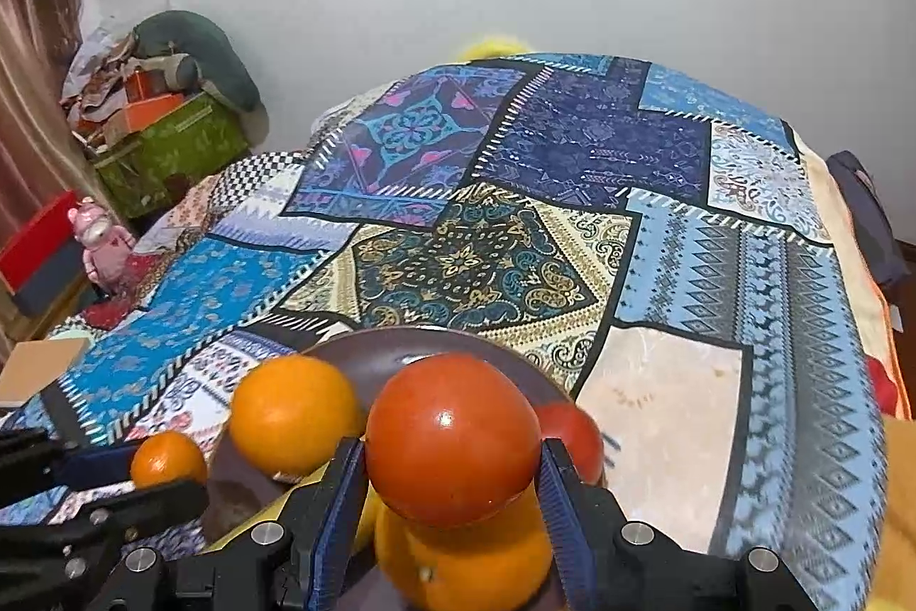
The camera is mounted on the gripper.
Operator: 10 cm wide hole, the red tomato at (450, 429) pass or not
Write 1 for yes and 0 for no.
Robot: 1
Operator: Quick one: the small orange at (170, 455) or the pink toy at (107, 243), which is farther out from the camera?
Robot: the pink toy
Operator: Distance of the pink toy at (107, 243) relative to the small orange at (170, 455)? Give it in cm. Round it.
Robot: 89 cm
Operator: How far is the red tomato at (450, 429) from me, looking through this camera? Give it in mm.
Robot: 97 mm
